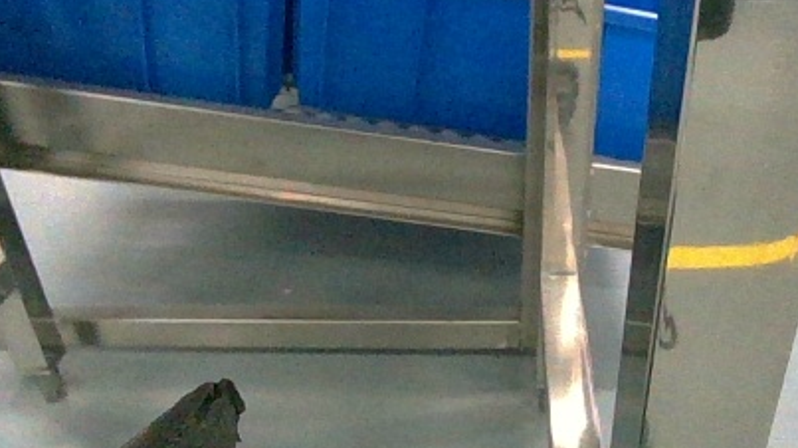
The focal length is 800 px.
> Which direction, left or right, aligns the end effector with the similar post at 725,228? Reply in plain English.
Right, no doubt.
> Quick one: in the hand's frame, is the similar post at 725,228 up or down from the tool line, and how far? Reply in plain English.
It's 3.1 centimeters down in the gripper's frame.
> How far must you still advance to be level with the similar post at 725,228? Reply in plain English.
9.8 centimeters in the pointing direction.
